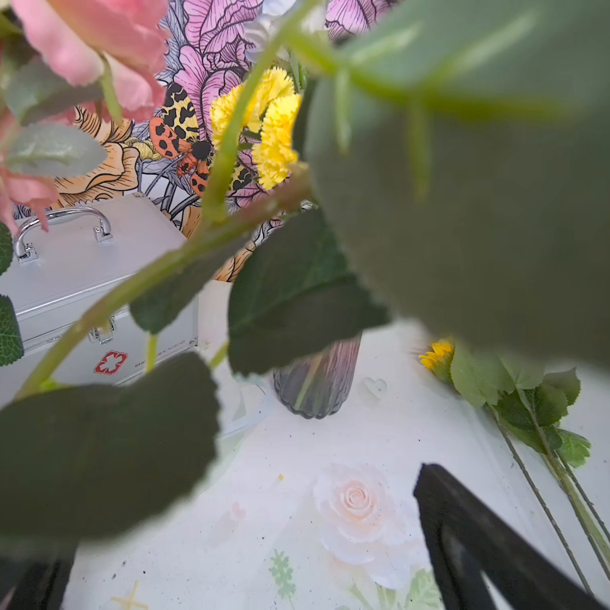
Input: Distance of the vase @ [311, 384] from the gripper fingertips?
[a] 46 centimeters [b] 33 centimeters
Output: [b]
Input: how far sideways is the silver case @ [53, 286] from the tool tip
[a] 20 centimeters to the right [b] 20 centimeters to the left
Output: [b]
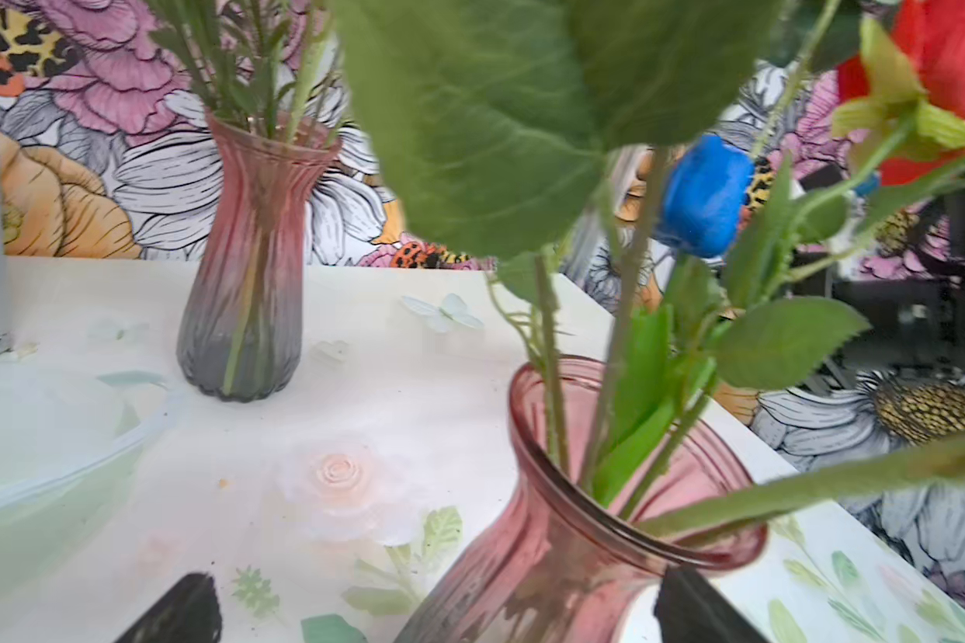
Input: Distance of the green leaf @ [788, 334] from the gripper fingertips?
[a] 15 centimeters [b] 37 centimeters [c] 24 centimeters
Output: [a]
